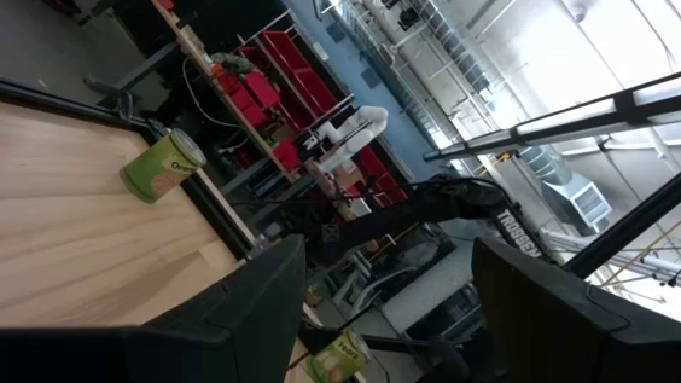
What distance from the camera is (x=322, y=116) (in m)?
3.64

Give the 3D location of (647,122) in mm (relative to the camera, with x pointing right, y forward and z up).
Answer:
(1351, 1635, 302)

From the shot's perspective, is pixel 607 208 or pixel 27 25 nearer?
pixel 27 25

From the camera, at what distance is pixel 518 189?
14.059ft

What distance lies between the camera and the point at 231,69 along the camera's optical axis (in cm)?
328.8

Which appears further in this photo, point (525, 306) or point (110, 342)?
point (525, 306)

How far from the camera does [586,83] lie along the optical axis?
2.94 metres

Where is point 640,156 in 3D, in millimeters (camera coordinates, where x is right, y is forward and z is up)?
(2348, 2918, 273)

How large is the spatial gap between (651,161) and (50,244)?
3.65 m

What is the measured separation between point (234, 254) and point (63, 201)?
1.220ft

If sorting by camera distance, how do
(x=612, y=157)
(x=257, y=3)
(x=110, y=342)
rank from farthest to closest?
(x=257, y=3) → (x=612, y=157) → (x=110, y=342)

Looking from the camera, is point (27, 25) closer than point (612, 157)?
Yes

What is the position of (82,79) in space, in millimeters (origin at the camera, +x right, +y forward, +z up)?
(-1916, 2969, 837)

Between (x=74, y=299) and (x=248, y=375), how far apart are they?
366 mm

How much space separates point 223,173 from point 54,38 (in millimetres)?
1599

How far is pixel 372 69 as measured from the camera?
482.1cm

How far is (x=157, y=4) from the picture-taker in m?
3.27

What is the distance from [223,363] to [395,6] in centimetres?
490.7

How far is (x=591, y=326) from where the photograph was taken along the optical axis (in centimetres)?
5.9

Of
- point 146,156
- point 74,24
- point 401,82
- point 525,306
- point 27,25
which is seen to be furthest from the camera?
point 401,82

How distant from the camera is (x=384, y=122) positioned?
9.506 ft

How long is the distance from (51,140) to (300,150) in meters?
2.78

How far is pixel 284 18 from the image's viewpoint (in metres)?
4.41
